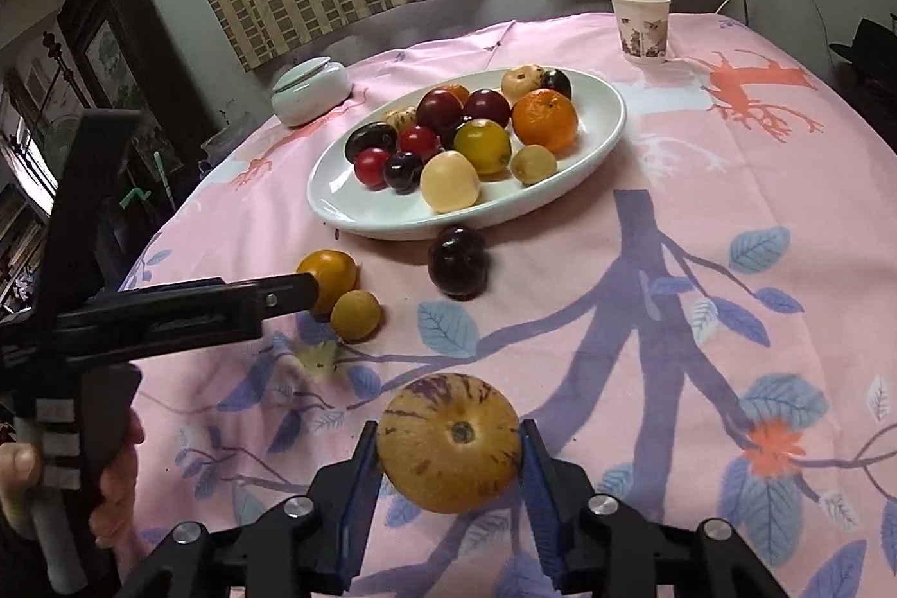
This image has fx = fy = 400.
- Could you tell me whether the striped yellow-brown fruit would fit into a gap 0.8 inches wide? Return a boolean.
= false
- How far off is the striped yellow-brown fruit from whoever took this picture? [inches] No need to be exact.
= 4
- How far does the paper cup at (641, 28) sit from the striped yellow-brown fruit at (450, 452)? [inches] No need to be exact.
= 18
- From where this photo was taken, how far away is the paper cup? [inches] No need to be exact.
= 12
